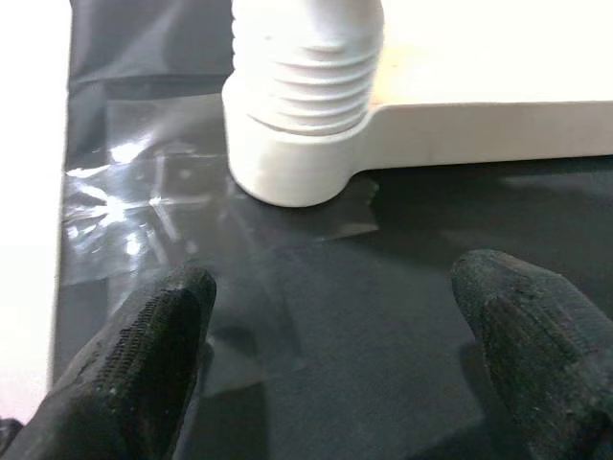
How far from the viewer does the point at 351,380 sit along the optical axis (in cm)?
12.0

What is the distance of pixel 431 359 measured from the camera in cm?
12.8

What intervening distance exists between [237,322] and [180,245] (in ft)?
0.121

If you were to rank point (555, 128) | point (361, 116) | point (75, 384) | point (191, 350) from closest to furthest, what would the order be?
point (75, 384) < point (191, 350) < point (361, 116) < point (555, 128)

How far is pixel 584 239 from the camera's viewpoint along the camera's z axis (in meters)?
0.177

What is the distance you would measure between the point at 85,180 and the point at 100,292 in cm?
5.4

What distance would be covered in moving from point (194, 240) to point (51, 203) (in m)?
0.056

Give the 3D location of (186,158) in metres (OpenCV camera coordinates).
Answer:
(-0.055, -0.031, 0.168)

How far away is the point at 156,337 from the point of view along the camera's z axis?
2.65 inches

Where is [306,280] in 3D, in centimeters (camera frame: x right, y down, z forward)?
(-0.3, 1.8, 14.0)

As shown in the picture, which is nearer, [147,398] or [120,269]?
[147,398]

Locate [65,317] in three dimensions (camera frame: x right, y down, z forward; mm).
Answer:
(-75, 26, 116)

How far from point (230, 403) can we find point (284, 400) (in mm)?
16

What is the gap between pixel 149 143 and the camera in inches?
6.66

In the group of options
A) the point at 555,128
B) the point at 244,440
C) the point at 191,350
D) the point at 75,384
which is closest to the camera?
the point at 75,384

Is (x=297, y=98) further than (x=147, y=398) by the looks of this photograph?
Yes

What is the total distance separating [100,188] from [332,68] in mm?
103

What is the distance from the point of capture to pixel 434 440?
112 millimetres

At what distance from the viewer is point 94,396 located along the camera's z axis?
5.6 centimetres

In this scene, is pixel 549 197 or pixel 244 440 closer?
pixel 244 440

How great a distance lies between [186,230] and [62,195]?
50 mm

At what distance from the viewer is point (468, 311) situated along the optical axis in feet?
0.301

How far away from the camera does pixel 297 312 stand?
0.434 feet
